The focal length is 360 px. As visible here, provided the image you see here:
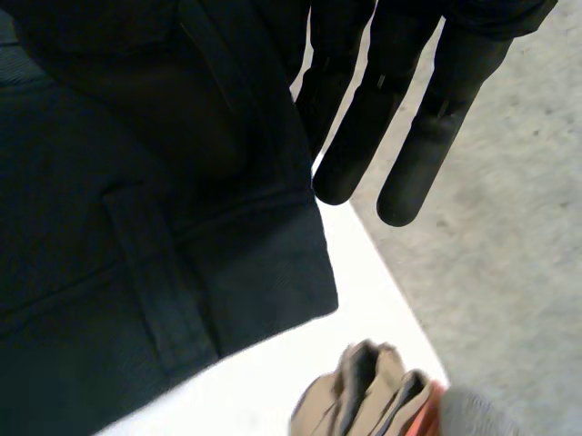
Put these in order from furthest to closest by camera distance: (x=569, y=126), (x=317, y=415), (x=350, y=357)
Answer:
(x=569, y=126) > (x=350, y=357) > (x=317, y=415)

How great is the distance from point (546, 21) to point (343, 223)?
34.9cm

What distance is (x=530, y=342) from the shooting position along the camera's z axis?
0.498 metres

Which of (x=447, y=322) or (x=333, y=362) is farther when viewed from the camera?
(x=447, y=322)

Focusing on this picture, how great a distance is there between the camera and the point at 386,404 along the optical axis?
10.37 inches

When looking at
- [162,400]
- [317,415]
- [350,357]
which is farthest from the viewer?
[350,357]

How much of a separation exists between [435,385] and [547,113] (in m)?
0.368

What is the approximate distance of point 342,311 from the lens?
382mm

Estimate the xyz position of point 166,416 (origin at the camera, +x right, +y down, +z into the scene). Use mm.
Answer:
(-63, 105, 184)

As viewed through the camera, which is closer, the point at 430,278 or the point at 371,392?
the point at 371,392

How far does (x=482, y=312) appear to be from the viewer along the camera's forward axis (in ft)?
1.704

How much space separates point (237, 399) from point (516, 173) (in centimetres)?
44.7

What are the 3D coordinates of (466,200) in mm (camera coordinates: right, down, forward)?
(252, -21, 502)

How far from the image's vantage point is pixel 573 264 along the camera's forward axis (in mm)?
459

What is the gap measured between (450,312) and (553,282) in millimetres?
139

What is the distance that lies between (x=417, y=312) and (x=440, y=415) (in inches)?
12.61

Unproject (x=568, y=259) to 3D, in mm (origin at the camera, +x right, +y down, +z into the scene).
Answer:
(365, 58, 461)

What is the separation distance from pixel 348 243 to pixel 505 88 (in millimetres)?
284

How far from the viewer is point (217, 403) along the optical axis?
211 millimetres

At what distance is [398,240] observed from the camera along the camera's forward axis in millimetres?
555

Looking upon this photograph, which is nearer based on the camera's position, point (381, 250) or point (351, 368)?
point (351, 368)

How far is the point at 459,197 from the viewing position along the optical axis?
50.5 centimetres

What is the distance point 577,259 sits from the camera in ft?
1.496
